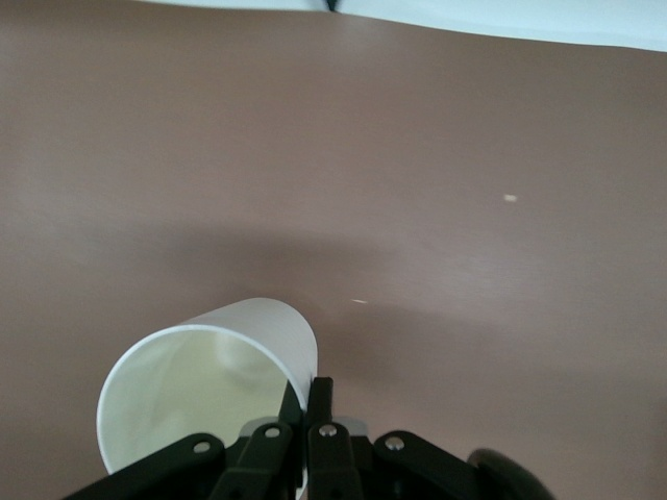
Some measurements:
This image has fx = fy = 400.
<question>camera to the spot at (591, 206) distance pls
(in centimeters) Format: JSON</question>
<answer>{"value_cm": 27.3}</answer>
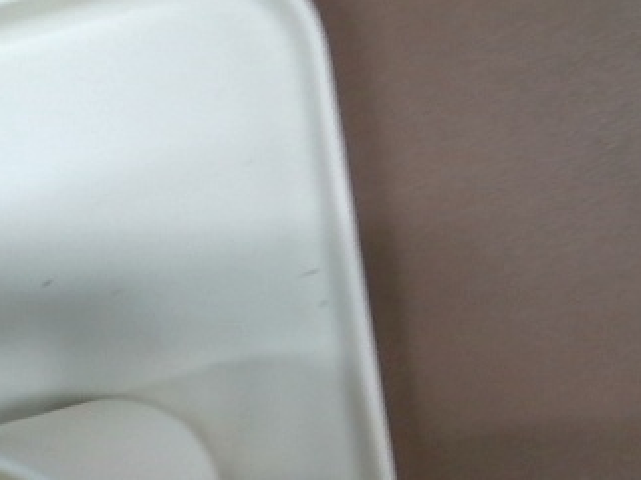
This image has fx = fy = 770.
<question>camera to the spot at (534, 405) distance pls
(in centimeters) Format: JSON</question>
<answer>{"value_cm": 19.9}</answer>
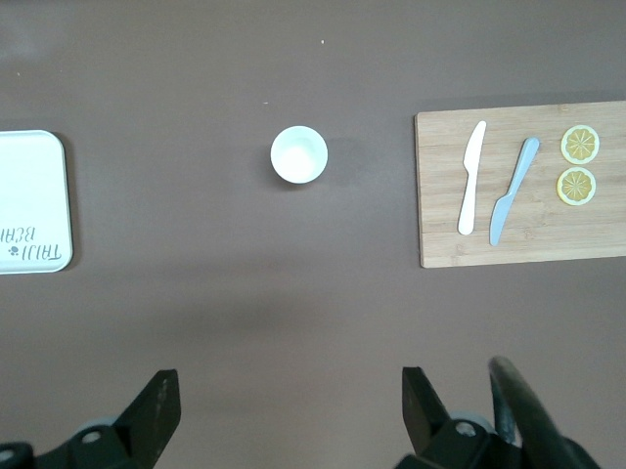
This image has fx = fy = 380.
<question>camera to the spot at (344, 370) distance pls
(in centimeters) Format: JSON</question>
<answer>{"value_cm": 61.0}</answer>
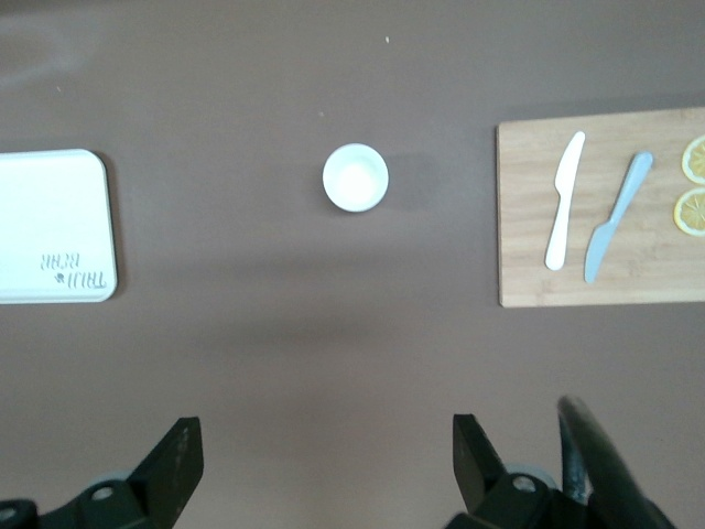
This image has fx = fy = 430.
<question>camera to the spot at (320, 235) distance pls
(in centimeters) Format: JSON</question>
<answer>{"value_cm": 59.2}</answer>
